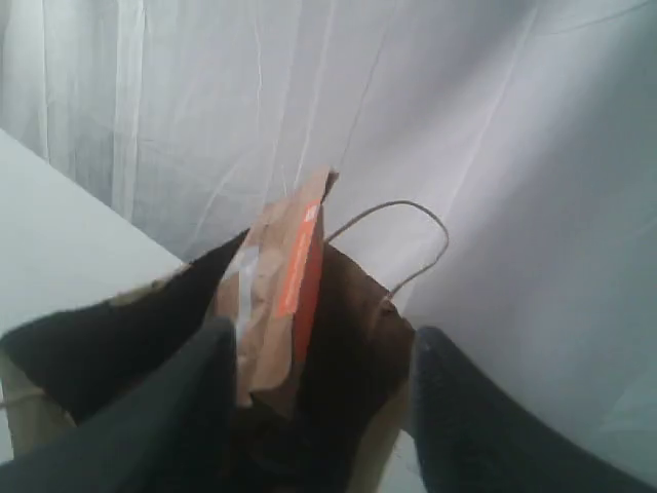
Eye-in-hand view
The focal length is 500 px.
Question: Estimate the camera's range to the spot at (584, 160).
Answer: ~46.8cm

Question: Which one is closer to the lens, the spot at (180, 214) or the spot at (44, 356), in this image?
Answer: the spot at (44, 356)

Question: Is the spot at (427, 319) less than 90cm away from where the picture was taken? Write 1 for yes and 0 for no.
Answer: 1

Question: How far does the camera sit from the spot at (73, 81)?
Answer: ~90.9cm

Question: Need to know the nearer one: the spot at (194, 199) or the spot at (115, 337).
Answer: the spot at (115, 337)

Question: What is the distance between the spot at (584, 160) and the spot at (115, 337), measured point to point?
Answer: ~41.7cm

